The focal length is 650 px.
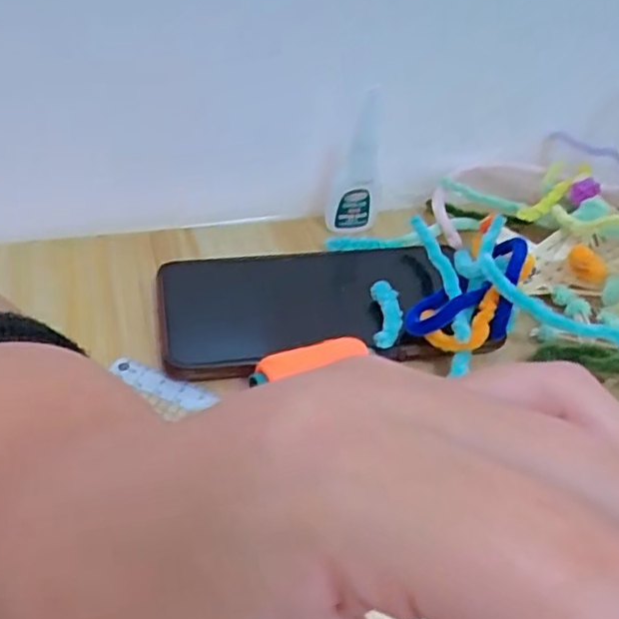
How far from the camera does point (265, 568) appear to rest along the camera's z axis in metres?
0.081

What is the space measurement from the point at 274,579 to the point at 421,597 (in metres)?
0.019

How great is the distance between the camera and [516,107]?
419mm

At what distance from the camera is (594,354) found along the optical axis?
30.4 cm

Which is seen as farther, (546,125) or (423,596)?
(546,125)

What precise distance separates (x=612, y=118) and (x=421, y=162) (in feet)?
0.446

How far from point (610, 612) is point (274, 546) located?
3.8cm

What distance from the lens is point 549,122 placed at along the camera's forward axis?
437 millimetres

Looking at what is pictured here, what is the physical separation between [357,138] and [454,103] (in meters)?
0.068

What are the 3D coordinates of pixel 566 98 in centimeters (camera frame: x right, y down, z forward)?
(16.6, -13.7, 42.7)

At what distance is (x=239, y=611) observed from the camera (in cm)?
8.4

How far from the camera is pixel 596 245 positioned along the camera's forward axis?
0.386 meters

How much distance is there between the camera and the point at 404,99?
35.8 centimetres

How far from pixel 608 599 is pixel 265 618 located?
0.041 m

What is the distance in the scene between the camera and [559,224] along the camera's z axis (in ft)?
1.236

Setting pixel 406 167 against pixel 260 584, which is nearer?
pixel 260 584

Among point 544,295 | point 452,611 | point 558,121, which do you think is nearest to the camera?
point 452,611

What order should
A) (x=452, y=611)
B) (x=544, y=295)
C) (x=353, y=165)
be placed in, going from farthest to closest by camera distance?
(x=353, y=165) → (x=544, y=295) → (x=452, y=611)

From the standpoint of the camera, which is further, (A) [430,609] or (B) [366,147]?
(B) [366,147]

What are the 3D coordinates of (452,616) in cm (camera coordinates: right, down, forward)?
(1.6, 3.5, 7.3)

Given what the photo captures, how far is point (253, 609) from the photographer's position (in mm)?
83

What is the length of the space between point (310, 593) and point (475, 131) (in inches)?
15.16

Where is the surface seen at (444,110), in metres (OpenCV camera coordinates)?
(0.080, -0.118, 0.390)
